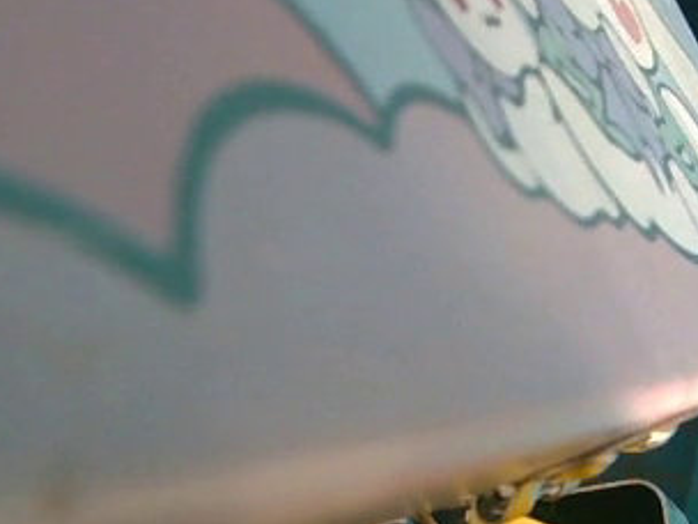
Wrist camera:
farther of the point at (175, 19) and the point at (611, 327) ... the point at (611, 327)
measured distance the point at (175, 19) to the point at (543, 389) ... 4.1 centimeters
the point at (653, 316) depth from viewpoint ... 9.9 centimeters
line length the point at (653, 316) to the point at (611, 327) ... 1.3 centimeters
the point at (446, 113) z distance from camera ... 8.2 centimeters
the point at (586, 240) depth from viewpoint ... 9.4 centimeters
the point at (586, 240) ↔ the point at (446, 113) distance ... 2.4 centimeters
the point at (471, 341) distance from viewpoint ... 7.0 centimeters
